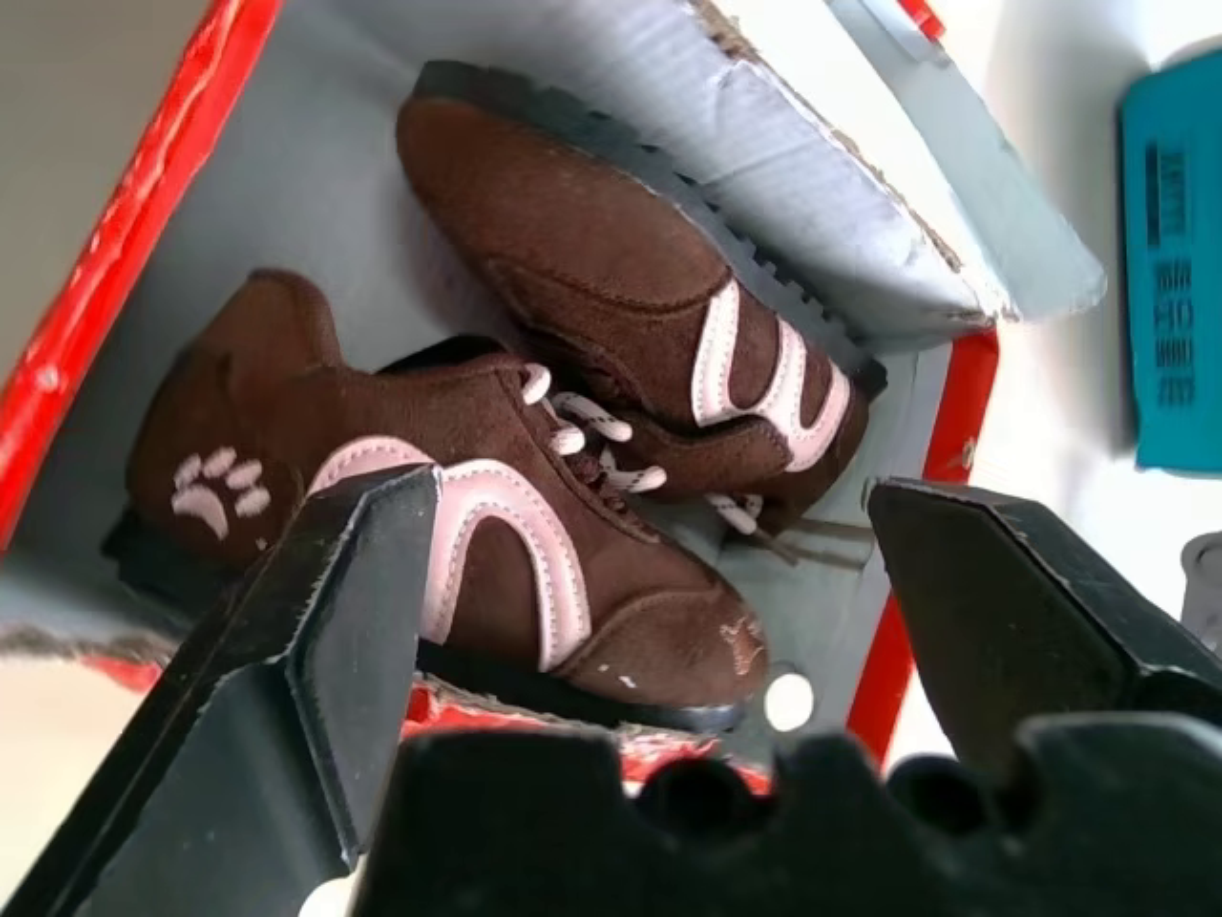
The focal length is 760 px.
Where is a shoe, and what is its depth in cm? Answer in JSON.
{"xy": [646, 304], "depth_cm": 17.0}
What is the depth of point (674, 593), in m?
0.180
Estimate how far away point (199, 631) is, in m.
0.062
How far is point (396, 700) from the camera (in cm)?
8.2
